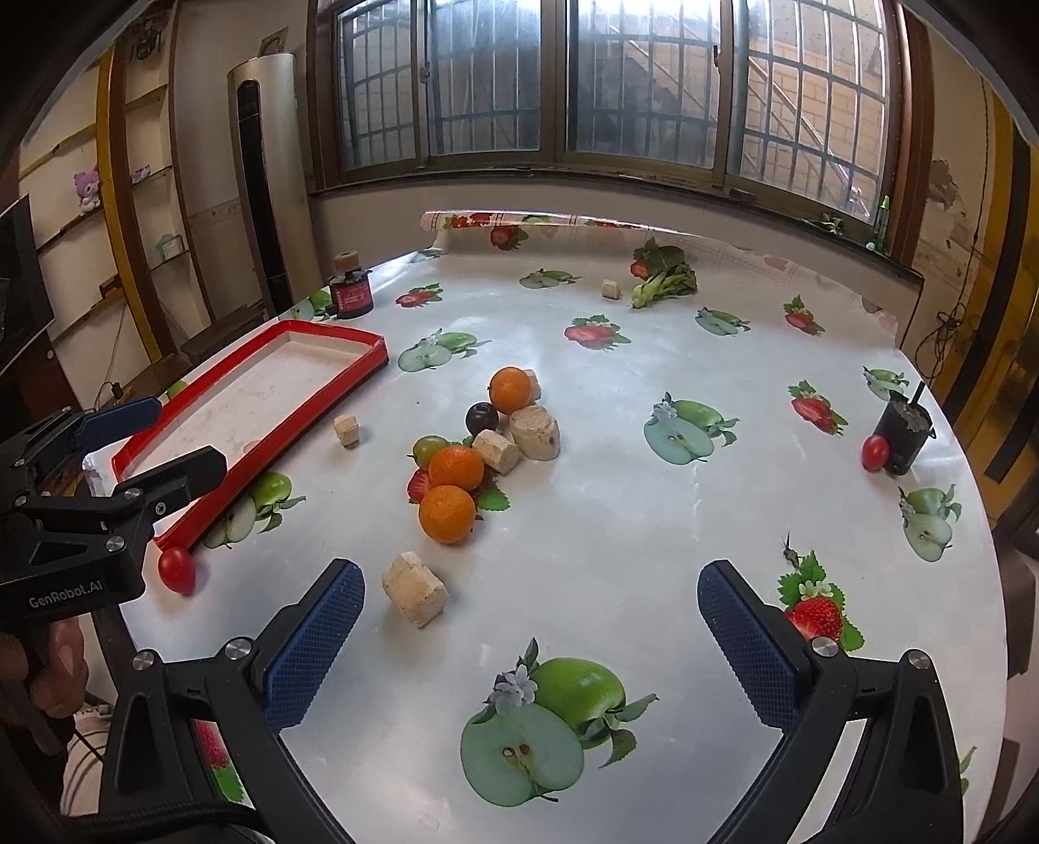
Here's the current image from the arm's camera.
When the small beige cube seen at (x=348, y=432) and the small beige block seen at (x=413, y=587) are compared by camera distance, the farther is the small beige cube.
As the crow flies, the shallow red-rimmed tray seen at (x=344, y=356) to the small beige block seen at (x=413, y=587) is 321 mm.
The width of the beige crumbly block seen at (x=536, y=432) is 32 mm.
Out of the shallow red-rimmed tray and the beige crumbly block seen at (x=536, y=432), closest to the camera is the beige crumbly block.
